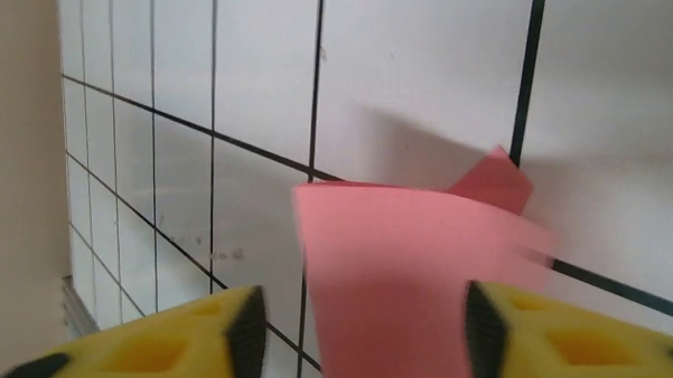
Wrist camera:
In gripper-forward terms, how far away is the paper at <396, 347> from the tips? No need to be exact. Approximately 5 centimetres.
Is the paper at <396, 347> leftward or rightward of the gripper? Right, that's it.
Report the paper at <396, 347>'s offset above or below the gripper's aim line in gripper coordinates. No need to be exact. It's 8 centimetres down in the gripper's frame.
